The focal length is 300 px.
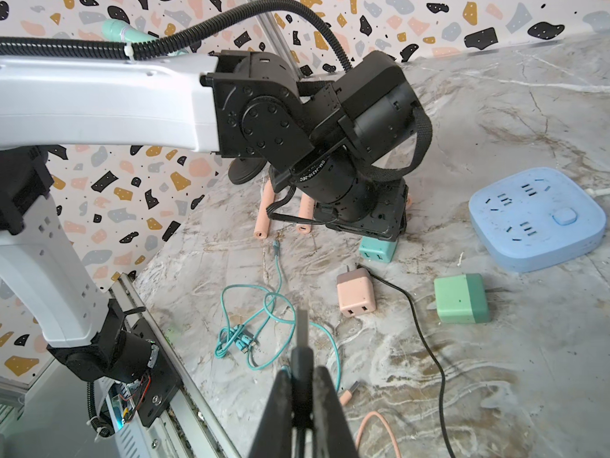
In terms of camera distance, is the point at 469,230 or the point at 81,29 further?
the point at 81,29

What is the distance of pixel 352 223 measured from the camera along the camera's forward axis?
33.0 cm

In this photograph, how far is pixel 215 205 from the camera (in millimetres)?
703

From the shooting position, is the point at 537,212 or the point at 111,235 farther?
the point at 111,235

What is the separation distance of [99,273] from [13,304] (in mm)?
152

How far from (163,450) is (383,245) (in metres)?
0.378

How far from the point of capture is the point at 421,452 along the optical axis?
26.8 centimetres

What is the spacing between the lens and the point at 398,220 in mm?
319

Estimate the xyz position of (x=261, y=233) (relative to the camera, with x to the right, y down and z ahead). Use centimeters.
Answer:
(-8.0, 0.6, 54.1)

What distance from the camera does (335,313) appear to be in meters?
0.386

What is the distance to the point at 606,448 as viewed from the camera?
219mm

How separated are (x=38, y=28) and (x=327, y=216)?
661 mm

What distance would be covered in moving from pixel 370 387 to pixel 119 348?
364 millimetres

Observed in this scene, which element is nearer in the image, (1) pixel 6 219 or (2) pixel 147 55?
(2) pixel 147 55

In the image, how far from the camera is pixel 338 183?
0.266 metres

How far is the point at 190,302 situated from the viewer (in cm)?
54.4

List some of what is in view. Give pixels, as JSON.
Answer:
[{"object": "black cable", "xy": [426, 346]}]

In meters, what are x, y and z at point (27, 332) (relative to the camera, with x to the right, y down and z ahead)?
(-0.591, 0.204, 0.636)
